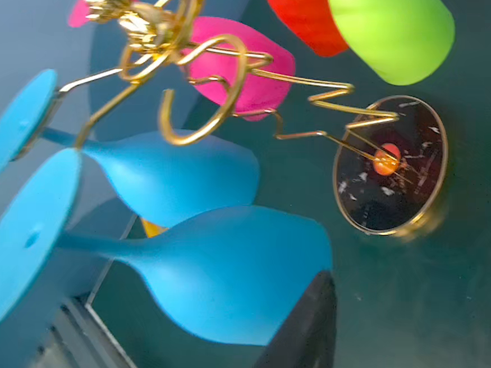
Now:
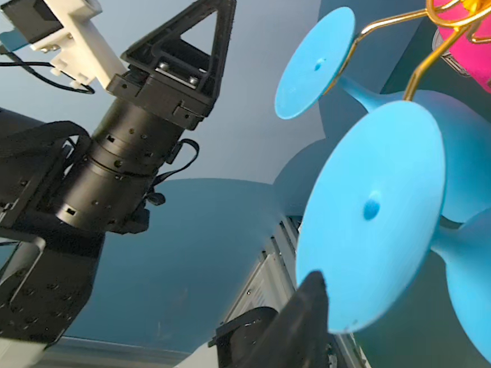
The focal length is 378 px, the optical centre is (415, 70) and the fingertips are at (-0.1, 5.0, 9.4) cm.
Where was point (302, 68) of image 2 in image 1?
[5, 133]
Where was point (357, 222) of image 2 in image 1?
[19, 251]
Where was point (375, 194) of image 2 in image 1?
[37, 228]
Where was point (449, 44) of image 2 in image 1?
[124, 94]
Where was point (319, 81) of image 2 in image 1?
[16, 142]
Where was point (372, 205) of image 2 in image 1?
[33, 236]
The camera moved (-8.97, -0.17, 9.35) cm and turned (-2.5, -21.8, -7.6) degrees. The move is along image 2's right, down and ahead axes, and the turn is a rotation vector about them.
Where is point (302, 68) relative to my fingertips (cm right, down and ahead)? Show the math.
In image 1: (5, 133)
Lens distortion: small
Corrected for the turn = (5, 133) rotated by (2.5, 21.8, 7.6) degrees = (233, 70)
Parallax in x = 233 - 302 = -69 px
Pixels from centre = 233 - 415 = -182 px
Depth = (focal length * move right - pixels from centre * move ahead) / parallax = (378 * (-8.97) - (-182) * 9.35) / (-69) = (-3390.66 - (-1701.7)) / (-69) = -1688.96 / (-69) = 24.5 cm
Right of the camera = (x - centre x) * depth / focal length = (302 - 415) * 24.5 / 378 = -7.3 cm
Down from the camera = (y - centre y) * depth / focal length = (68 - 70) * 24.5 / 378 = -0.1 cm
From the fingertips = (right, down, depth) - fingertips = (-7.3, -0.1, 24.5) - (-0.1, 5.0, 9.4) = (-7.2, -5.1, 15.1) cm
Is that point where the fingertips would close? no
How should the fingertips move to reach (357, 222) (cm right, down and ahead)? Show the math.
In image 1: (19, 251)
Lens distortion: small
Corrected for the turn = (19, 251) rotated by (2.5, 21.8, 7.6) degrees = (233, 158)
Parallax in x = 233 - 357 = -124 px
Pixels from centre = 233 - 415 = -182 px
Depth = (focal length * move right - pixels from centre * move ahead) / parallax = (378 * (-8.97) - (-182) * 9.35) / (-124) = (-3390.66 - (-1701.7)) / (-124) = -1688.96 / (-124) = 13.6 cm
Right of the camera ≈ -2.1 cm
Down from the camera ≈ 5.1 cm
From the fingertips = (right, down, depth) - fingertips = (-2.1, 5.1, 13.6) - (-0.1, 5.0, 9.4) = (-2.0, 0.1, 4.2) cm
Is that point where the fingertips would close? no
